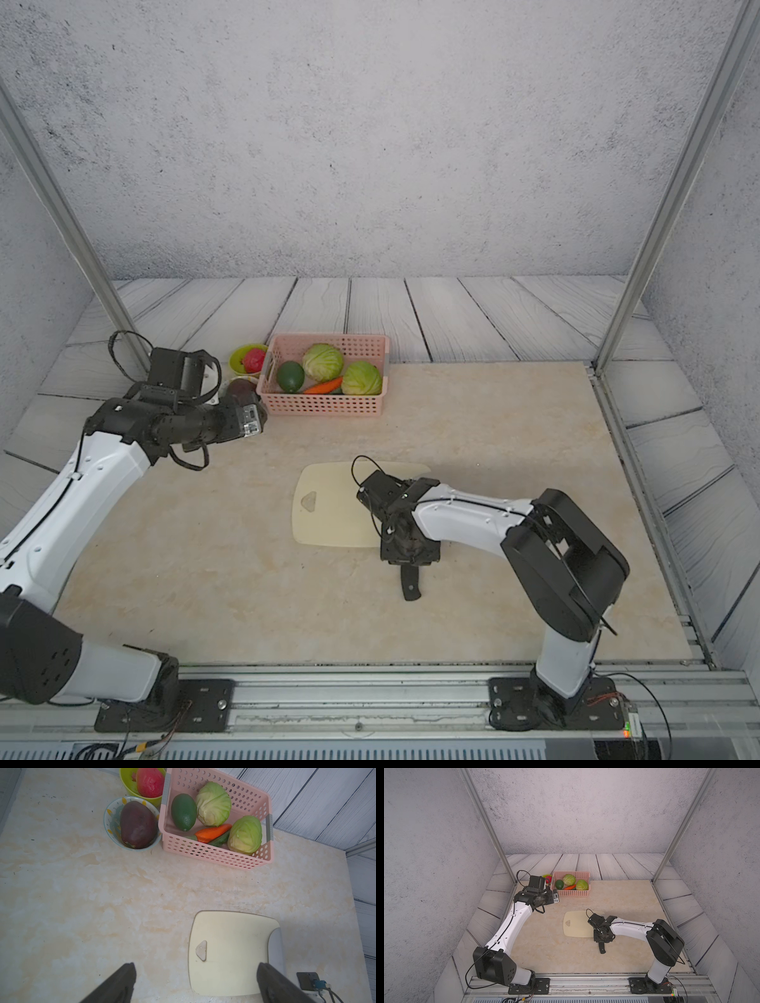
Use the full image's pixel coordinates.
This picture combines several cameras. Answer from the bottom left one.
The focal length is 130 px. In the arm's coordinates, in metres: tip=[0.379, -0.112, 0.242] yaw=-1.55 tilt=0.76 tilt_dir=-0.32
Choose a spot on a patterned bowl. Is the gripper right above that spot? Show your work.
Patterned bowl: at (110, 819)
Where the gripper would land: (160, 935)
Gap right in the picture ≈ -0.121 m
Gap up in the picture ≈ 0.225 m
Picture right, in the arm's axes = (cos(yaw), sin(yaw)) = (cos(-1.55), sin(-1.55)) = (0.021, -1.000)
Picture up, in the arm's axes = (-sin(yaw), cos(yaw)) = (1.000, 0.021)
Move = gap right * picture right + gap up * picture up = -0.121 * (0.021, -1.000) + 0.225 * (1.000, 0.021) = (0.222, 0.126) m
Target = tip + move = (0.379, -0.112) + (0.222, 0.126) = (0.601, 0.014) m
Distance to move = sqrt(0.222^2 + 0.126^2) = 0.255 m
Lined up (within 0.02 m)? 0.255 >= 0.02, so no
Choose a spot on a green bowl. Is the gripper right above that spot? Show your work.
Green bowl: at (126, 780)
Where the gripper would land: (160, 935)
Gap right in the picture ≈ -0.103 m
Gap up in the picture ≈ 0.340 m
Picture right, in the arm's axes = (cos(yaw), sin(yaw)) = (cos(-1.55), sin(-1.55)) = (0.021, -1.000)
Picture up, in the arm's axes = (-sin(yaw), cos(yaw)) = (1.000, 0.021)
Move = gap right * picture right + gap up * picture up = -0.103 * (0.021, -1.000) + 0.340 * (1.000, 0.021) = (0.338, 0.110) m
Target = tip + move = (0.379, -0.112) + (0.338, 0.110) = (0.717, -0.002) m
Distance to move = sqrt(0.338^2 + 0.110^2) = 0.355 m
Lined up (within 0.02 m)? 0.355 >= 0.02, so no
